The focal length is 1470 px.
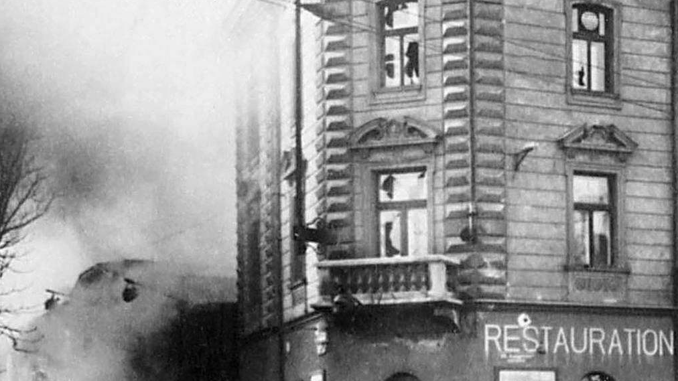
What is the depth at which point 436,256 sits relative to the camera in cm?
2859

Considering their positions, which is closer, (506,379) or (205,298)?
(506,379)

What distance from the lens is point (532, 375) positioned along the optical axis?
2931 cm

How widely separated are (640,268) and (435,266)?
16.0 feet

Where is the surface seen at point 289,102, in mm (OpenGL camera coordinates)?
(-1143, 2062, -34440)

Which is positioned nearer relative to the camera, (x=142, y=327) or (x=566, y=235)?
(x=566, y=235)

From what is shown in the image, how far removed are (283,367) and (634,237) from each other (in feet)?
29.5

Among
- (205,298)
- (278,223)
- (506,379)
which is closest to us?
(506,379)

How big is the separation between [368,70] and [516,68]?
3084 millimetres

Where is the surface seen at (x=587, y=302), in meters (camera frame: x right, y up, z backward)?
(5.07, -2.30, -29.87)

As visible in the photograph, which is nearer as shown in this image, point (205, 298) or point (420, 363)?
point (420, 363)

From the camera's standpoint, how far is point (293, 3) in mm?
31702

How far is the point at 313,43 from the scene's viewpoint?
3146 cm

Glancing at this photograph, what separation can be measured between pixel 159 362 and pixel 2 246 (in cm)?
892

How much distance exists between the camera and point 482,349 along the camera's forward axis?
2900 centimetres

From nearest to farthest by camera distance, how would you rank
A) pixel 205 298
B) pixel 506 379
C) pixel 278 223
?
pixel 506 379 < pixel 278 223 < pixel 205 298

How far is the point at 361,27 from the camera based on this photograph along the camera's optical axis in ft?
100

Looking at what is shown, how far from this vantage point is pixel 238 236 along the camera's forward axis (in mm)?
41659

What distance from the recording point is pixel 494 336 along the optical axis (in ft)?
95.5

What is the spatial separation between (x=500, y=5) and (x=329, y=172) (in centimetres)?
487

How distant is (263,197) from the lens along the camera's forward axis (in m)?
38.2

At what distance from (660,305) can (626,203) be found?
88.7 inches

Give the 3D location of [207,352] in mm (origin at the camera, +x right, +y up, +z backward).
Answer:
(-4239, -5238, -48188)
